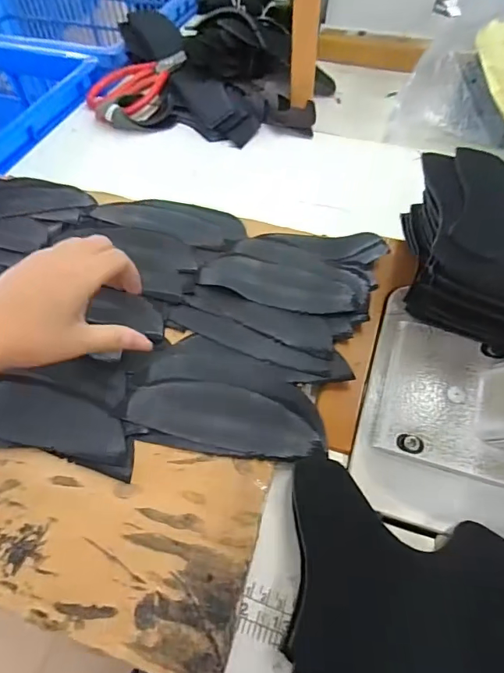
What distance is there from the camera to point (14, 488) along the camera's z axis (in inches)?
11.76

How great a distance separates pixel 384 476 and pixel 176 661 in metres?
0.161

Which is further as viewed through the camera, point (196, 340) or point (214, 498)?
point (196, 340)

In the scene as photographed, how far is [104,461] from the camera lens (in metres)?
0.304

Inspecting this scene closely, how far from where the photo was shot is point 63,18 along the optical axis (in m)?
1.098

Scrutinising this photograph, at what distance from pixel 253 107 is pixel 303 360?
0.365 metres

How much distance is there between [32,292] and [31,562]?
0.545ft

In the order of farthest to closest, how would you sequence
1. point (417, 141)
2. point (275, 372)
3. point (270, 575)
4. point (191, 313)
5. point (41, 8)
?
1. point (41, 8)
2. point (417, 141)
3. point (191, 313)
4. point (275, 372)
5. point (270, 575)

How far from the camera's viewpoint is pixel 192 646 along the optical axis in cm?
24.5

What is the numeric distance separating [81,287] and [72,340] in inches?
1.44

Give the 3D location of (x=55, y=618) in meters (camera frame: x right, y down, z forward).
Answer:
(-0.112, 0.161, 0.253)

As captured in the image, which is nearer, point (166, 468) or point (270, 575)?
point (270, 575)

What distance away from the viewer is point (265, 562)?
0.897ft

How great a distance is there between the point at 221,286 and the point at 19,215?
9.15 inches

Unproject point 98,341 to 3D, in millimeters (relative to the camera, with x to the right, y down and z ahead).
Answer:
(-109, 4, 315)

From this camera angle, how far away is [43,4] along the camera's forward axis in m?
1.088

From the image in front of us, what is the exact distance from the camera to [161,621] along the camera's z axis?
24.9cm

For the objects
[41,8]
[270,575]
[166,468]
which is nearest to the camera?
[270,575]

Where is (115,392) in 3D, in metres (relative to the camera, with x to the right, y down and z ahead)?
(-0.102, 0.042, 0.331)

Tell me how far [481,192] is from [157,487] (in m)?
0.287

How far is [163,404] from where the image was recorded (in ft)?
1.063

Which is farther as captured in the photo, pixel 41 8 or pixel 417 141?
pixel 41 8

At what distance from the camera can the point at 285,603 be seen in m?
0.259
